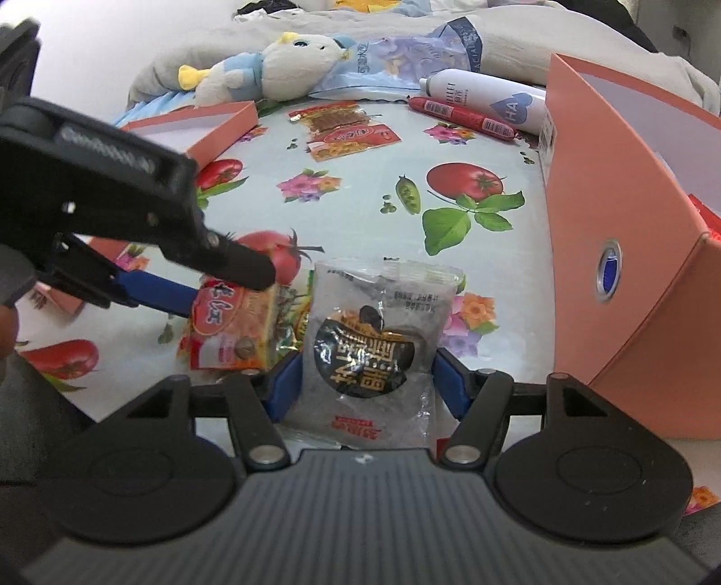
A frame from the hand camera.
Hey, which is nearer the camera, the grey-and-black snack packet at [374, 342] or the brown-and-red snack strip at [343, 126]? grey-and-black snack packet
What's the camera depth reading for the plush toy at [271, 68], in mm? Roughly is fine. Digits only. 382
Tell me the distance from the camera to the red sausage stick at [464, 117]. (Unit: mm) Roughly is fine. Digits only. 346
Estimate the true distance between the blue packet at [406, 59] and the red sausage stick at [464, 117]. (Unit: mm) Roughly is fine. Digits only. 149
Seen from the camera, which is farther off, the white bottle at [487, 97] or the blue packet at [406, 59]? blue packet
